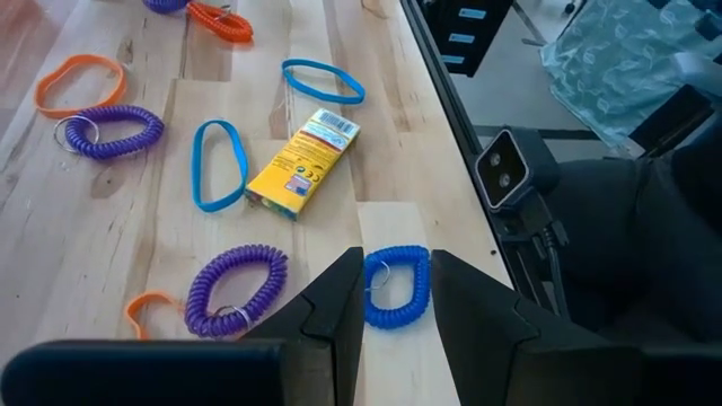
(1) Would the purple coil @ (x=207, y=326) have to shift right in the image to move horizontally toward the blue coil @ (x=387, y=319)?
Solution: yes
(2) Which side of the purple coil @ (x=207, y=326), left or right from the camera's view, can a gripper come in from sideways with no risk of bumping the blue coil @ (x=387, y=319)?
Solution: left
